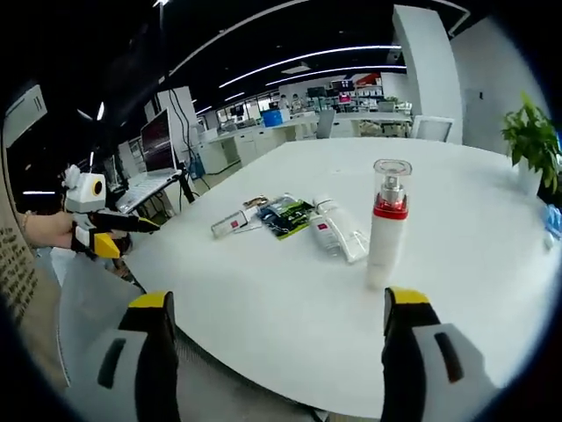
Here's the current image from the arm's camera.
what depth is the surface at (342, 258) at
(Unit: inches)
10.9 inches

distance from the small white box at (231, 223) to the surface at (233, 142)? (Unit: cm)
373.3 centimetres

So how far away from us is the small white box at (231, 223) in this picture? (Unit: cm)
41.0 centimetres

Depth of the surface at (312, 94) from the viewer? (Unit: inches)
172.4 inches

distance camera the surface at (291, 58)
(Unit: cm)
358.3 centimetres

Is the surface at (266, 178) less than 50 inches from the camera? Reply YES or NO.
YES

